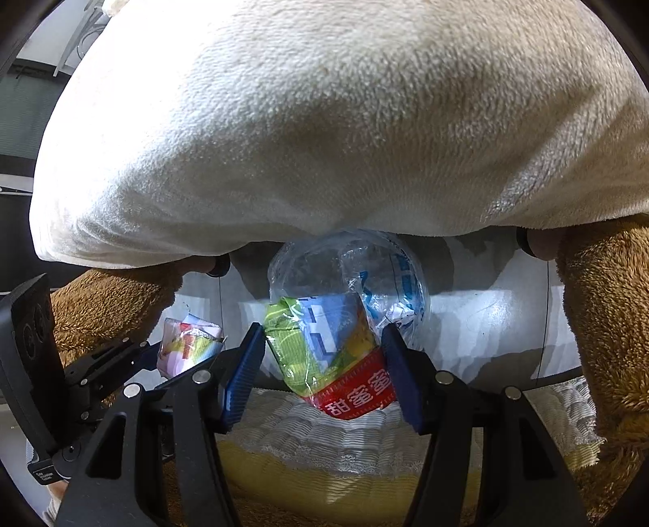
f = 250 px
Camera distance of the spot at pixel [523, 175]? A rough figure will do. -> About 0.07 metres from the camera.
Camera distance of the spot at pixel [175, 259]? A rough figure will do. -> About 0.26 metres from the camera.
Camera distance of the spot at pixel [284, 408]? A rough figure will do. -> About 0.37 metres from the camera.
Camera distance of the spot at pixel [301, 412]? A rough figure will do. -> About 0.35 metres from the camera.
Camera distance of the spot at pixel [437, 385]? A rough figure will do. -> About 0.07 metres from the camera.
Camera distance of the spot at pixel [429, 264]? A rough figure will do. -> About 0.44 metres from the camera.
